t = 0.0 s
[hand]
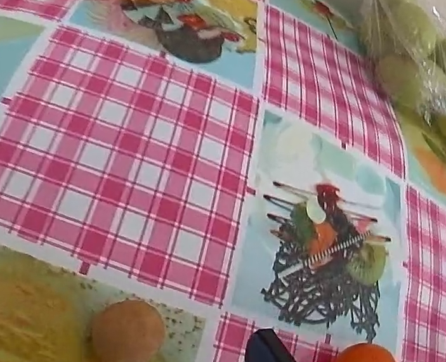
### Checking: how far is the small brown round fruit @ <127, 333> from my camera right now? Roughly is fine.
About 12 centimeters.

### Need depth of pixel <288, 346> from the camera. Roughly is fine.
About 17 centimeters.

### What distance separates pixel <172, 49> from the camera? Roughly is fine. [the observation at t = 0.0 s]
About 22 centimeters.

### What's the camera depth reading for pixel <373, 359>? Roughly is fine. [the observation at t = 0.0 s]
About 15 centimeters.

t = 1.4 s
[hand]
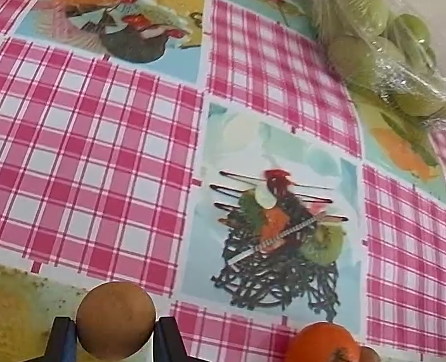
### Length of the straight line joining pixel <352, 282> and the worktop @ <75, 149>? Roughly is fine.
About 18 centimeters.

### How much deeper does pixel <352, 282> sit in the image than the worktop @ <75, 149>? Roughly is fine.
About 4 centimeters.

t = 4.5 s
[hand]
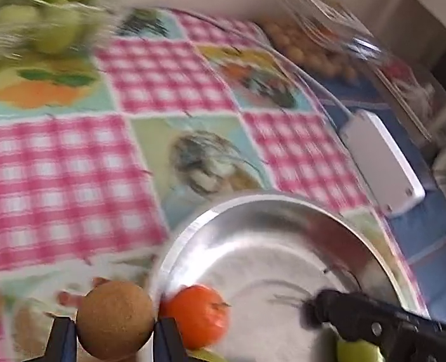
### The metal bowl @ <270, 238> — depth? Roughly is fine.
About 31 centimeters.

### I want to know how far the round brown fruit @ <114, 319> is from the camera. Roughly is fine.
About 11 centimeters.

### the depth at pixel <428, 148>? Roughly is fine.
About 60 centimeters.

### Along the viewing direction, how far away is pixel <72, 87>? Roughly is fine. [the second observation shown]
About 20 centimeters.

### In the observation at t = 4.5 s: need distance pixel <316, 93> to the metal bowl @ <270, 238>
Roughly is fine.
About 26 centimeters.

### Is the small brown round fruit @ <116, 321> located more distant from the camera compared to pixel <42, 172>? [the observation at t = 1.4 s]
No.

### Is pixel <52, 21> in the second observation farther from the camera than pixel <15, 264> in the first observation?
Yes.

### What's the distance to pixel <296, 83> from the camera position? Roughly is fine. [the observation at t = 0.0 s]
About 26 centimeters.

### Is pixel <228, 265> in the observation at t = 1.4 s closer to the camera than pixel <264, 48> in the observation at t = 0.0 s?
Yes.

